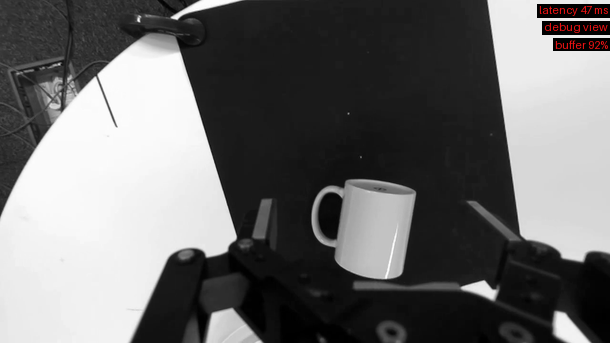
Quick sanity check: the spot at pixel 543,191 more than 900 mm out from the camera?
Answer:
No.
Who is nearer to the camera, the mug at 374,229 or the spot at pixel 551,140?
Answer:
The mug at 374,229.
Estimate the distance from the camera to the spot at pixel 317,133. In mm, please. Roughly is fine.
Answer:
408 mm.
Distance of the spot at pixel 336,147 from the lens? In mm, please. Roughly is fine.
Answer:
412 mm.
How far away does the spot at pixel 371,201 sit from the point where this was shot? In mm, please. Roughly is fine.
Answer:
344 mm.
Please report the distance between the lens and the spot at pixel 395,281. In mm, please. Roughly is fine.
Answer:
444 mm.
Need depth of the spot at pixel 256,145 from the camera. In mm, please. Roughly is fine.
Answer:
407 mm.
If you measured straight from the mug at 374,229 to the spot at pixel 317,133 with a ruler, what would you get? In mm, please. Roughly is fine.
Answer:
137 mm.
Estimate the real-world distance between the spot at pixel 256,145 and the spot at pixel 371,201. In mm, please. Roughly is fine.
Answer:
158 mm.
